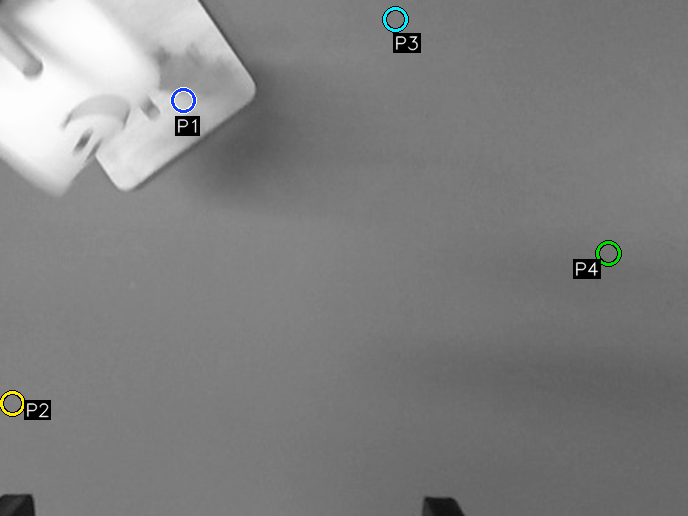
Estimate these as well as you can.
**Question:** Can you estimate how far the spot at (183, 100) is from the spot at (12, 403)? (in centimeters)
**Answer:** Roughly 35.4 centimetres

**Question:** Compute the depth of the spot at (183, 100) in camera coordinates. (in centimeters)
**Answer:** Roughly 58.7 centimetres

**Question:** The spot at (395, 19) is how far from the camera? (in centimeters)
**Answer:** Roughly 58.3 centimetres

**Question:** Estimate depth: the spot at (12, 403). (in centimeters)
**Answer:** Roughly 63.5 centimetres

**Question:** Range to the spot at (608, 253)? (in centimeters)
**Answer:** Roughly 59.5 centimetres

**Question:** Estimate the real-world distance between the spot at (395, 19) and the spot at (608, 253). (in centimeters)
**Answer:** Roughly 27.5 centimetres

